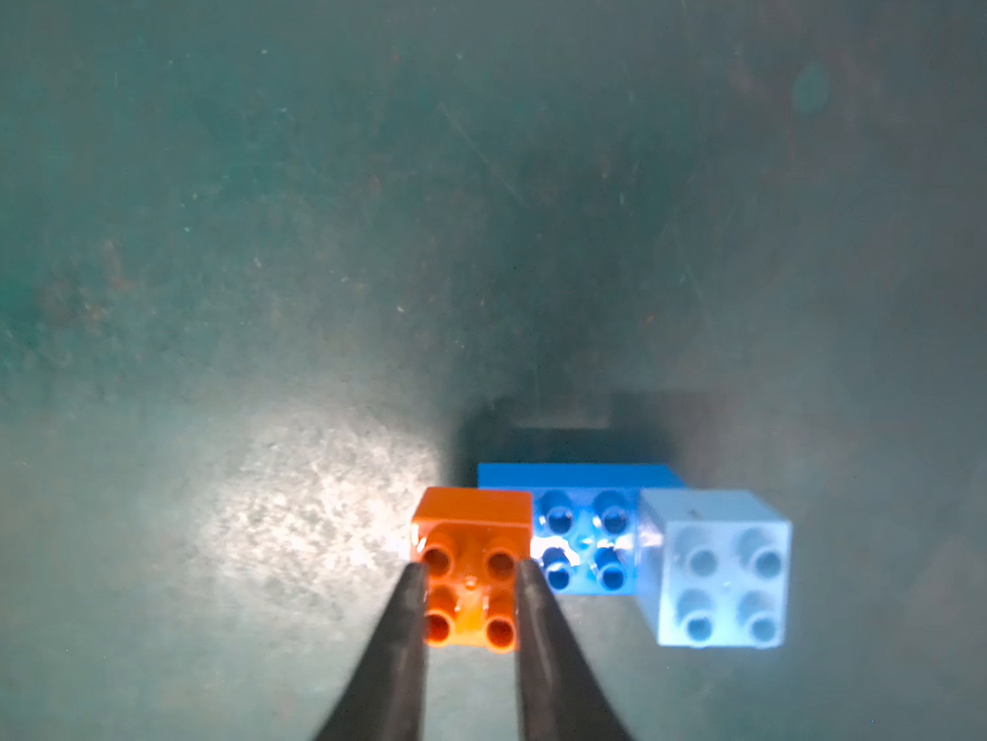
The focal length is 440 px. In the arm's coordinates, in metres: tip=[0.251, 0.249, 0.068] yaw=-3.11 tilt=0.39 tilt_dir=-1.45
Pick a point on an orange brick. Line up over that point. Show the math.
Orange brick: pixel (471, 519)
Where the gripper would land: (458, 557)
Error right in the picture ≈ 0.003 m
Error up in the picture ≈ 0.008 m
Picture right, in the arm's axes = (cos(yaw), sin(yaw)) = (cos(-3.11), sin(-3.11)) = (-1.000, -0.032)
Picture up, in the arm's axes = (-sin(yaw), cos(yaw)) = (0.032, -1.000)
Move = error right × picture right + error up × picture up = 0.003 × (-1.000, -0.032) + 0.008 × (0.032, -1.000) = (-0.003, -0.008) m
New position = tip + move = (0.251, 0.249) + (-0.003, -0.008) = (0.248, 0.241) m
Length of the move = √((-0.003)² + (-0.008)²) = 0.009 m
Lined up before moving (within 0.02 m)? 0.009 < 0.02, so yes
